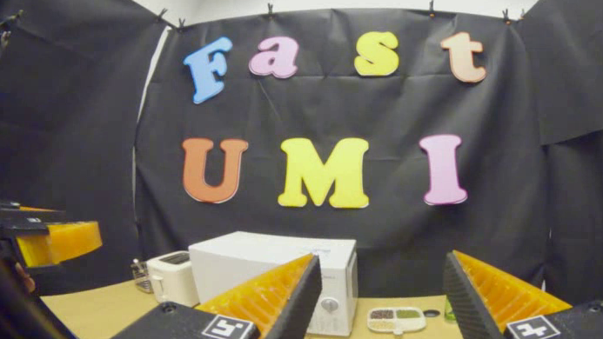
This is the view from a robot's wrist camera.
What's the camera depth reading for the surface at (531, 125)? Tell me briefly. 77.8 centimetres.
What's the camera depth reading for the surface at (366, 256)? Tell me briefly. 95.8 centimetres.
What's the camera depth reading for the surface at (424, 294)? Tell me briefly. 86.9 centimetres.
What's the camera depth reading for the surface at (519, 118)? Tell me briefly. 80.3 centimetres.
What's the camera depth reading for the surface at (565, 240)? Tell me briefly. 59.7 centimetres.
What's the camera depth reading for the surface at (377, 196)? Tell me briefly. 98.5 centimetres.
